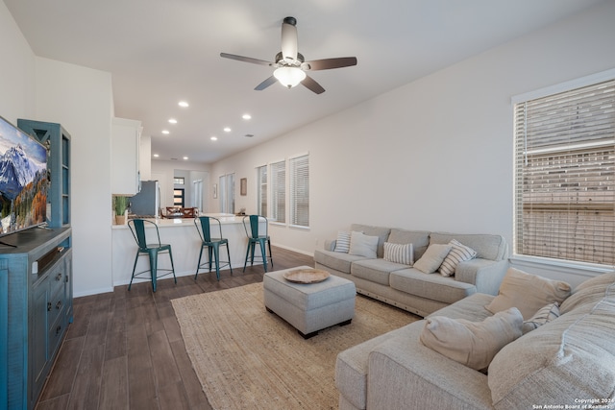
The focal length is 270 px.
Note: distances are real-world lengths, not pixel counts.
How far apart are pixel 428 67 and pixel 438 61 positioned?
163 mm

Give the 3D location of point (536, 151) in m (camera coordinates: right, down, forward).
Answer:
(2.39, -0.56, 2.84)

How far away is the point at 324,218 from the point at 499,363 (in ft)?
15.7

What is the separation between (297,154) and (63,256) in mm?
4761

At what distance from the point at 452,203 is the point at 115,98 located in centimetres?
537

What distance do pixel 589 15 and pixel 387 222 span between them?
9.91 feet

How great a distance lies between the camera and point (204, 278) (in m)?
4.38

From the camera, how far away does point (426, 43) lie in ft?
9.83

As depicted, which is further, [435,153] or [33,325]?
[435,153]

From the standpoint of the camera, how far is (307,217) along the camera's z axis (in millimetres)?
6266

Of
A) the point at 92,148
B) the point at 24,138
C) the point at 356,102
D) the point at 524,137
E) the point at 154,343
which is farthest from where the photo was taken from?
the point at 356,102

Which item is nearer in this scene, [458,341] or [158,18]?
[458,341]

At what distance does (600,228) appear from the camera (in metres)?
2.48

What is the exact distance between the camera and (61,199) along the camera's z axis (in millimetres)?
2770

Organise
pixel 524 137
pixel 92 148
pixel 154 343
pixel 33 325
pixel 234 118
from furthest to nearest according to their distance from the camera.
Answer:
pixel 234 118 → pixel 92 148 → pixel 524 137 → pixel 154 343 → pixel 33 325

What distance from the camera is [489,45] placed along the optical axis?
10.0 feet

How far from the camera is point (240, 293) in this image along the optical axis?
3.70 meters

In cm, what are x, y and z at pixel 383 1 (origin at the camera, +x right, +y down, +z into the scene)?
(66, -176, 236)

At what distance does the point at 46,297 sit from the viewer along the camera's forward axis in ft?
6.18

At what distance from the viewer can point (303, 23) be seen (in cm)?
262

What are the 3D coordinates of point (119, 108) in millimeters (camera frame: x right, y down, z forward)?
(-3380, -1746, 4902)

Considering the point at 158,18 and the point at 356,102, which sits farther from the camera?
the point at 356,102

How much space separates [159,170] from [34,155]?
9482 millimetres
